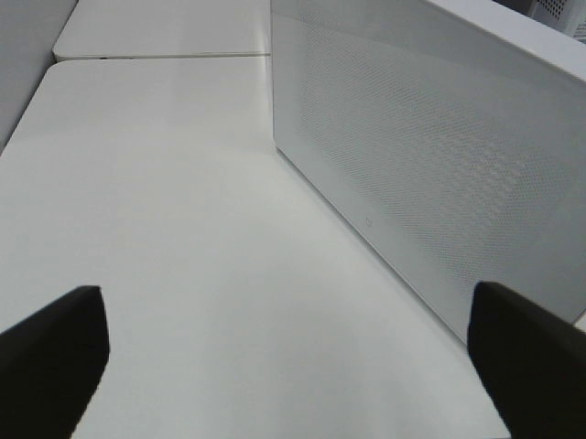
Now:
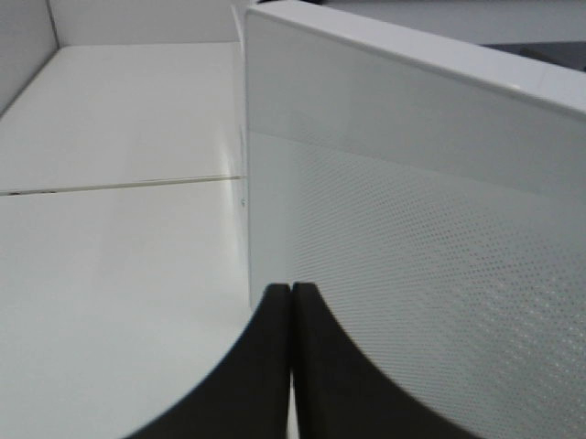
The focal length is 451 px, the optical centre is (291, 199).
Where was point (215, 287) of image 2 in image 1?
[250, 129]
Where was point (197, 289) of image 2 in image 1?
[238, 129]
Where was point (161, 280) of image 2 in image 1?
[213, 122]
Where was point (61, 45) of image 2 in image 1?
out of view
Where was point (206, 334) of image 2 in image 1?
[243, 155]
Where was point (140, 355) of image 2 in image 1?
[201, 163]
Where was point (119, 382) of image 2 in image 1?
[189, 176]
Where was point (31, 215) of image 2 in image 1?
[117, 74]
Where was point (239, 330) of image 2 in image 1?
[265, 154]
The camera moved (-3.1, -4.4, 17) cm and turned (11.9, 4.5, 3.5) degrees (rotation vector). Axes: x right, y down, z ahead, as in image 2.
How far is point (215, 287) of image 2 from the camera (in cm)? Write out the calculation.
Same point in image 1: (250, 129)
Lens distortion: small
Without the rotation = (250, 129) rotated by (-11.9, -4.5, -3.5) degrees = (213, 227)
Shift in y = 227 - 287 = -60 px
Pixels from centre = 227 - 199 = 28 px
Depth = (focal length * move down - pixels from centre * move ahead) / shift = (451 * (-4.4) - 28 * 17) / (-60) = (-1984.4 - 476) / (-60) = -2460.4 / (-60) = 41.0 cm
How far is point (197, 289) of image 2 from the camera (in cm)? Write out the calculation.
Same point in image 1: (238, 129)
Lens distortion: small
Without the rotation = (238, 129) rotated by (-11.9, -4.5, -3.5) degrees = (201, 227)
Shift in y = 227 - 289 = -62 px
Pixels from centre = 227 - 199 = 28 px
Depth = (focal length * move down - pixels from centre * move ahead) / shift = (451 * (-4.4) - 28 * 17) / (-62) = (-1984.4 - 476) / (-62) = -2460.4 / (-62) = 39.7 cm
